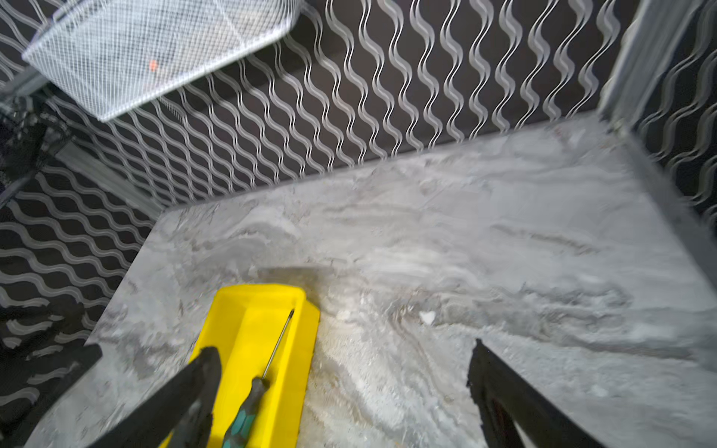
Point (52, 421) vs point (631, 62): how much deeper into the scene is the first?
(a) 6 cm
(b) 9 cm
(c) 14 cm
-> c
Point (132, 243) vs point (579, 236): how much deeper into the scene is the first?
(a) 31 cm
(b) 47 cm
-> b
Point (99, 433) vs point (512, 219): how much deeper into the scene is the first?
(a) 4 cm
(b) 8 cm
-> b
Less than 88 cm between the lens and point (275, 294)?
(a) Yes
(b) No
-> a
